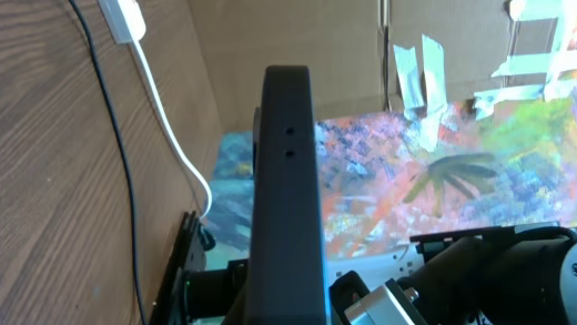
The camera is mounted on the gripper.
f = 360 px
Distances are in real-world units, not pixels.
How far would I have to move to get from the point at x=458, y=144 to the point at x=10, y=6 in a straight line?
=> 105.4cm
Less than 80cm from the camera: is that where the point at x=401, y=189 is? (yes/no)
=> no
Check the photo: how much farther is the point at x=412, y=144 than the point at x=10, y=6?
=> 75.7cm
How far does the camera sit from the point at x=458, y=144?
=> 105.4cm
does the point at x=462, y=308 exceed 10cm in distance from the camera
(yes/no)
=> yes
